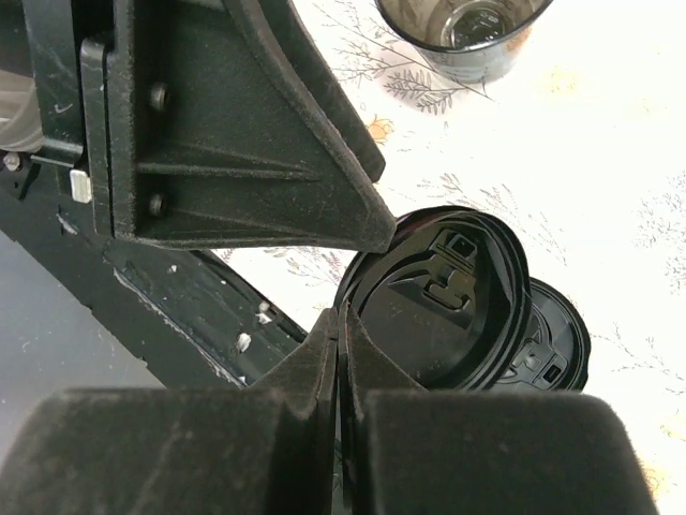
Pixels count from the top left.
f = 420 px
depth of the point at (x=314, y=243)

roughly 13.7 centimeters

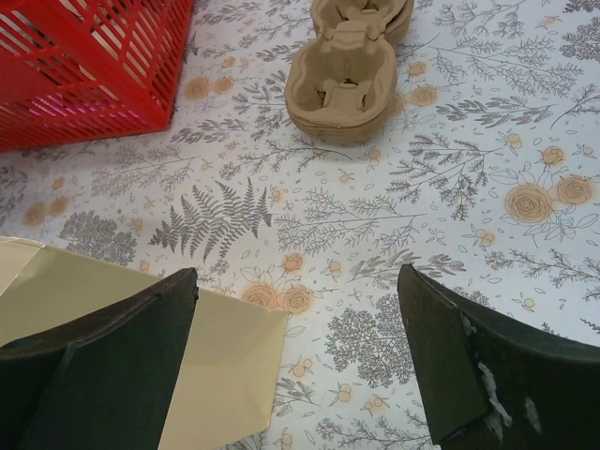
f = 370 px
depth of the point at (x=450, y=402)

roughly 9.9 centimeters

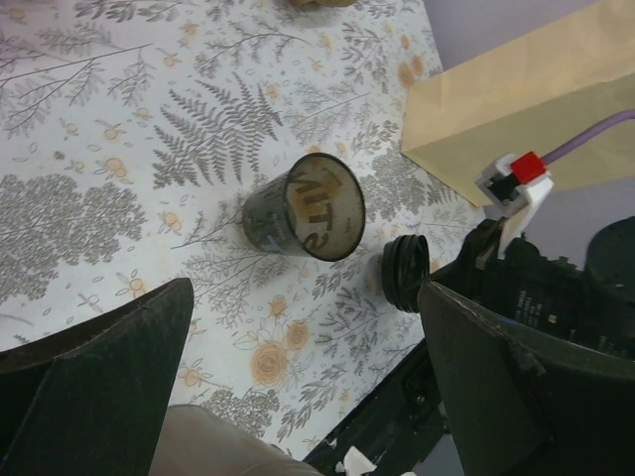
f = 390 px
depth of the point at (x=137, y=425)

roughly 10.3 centimeters

